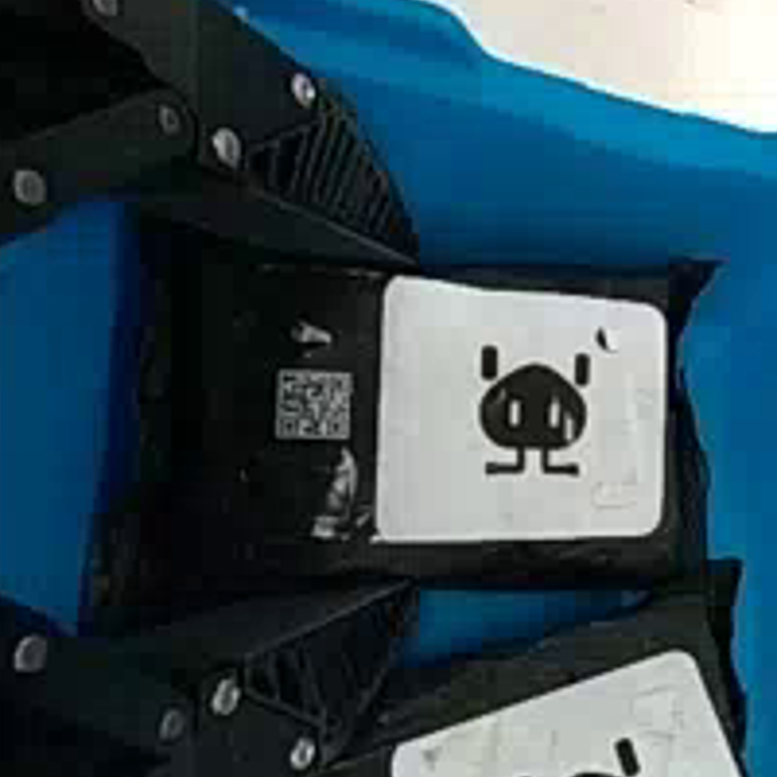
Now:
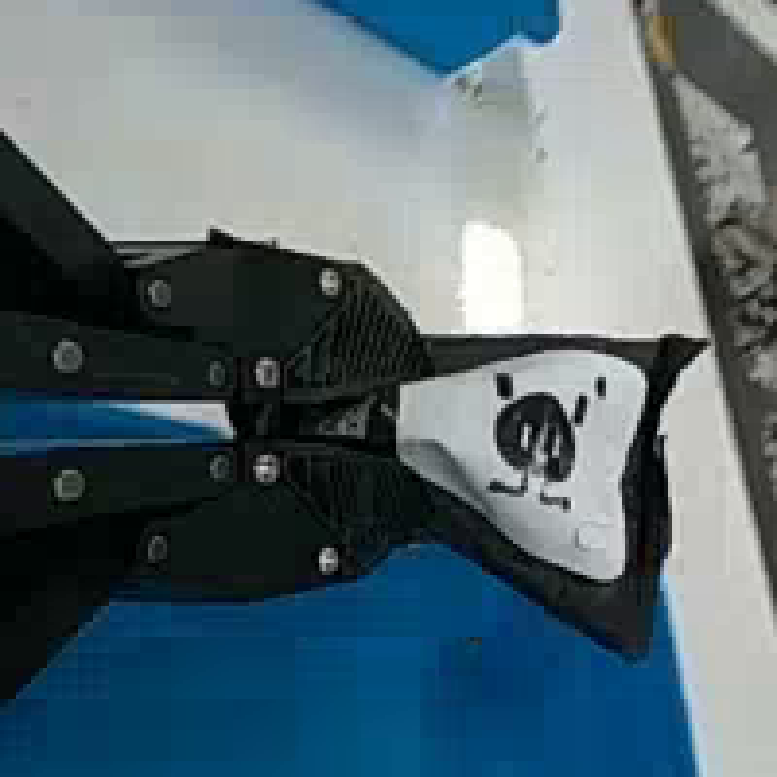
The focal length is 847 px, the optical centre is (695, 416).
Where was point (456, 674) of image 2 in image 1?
[772, 370]
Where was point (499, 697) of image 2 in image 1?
out of view
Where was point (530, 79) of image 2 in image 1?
out of view
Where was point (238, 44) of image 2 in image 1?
out of view
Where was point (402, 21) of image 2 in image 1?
out of view
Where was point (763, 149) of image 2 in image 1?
out of view
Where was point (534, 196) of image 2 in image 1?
out of view
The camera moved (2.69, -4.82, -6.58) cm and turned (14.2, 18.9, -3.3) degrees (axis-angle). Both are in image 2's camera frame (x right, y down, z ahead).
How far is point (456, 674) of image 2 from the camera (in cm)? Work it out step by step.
In image 1: (772, 370)
Lens distortion: small
Without the rotation = (772, 370) rotated by (-14.2, -18.9, 3.3) degrees = (482, 582)
Parallax in y = 582 − 674 = -92 px
Pixels from centre = 582 − 416 = 166 px
Depth = (focal length × move down − pixels from centre × move ahead) ÷ parallax = (847 × (-4.82) − 166 × (-6.58)) ÷ (-92) = (-4082.54 − (-1092.28)) ÷ (-92) = -2990.26 ÷ (-92) = 32.5 cm
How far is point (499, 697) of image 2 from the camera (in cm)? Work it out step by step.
In image 1: out of view, so can't triangulate
Depth ≈ 32.6 cm
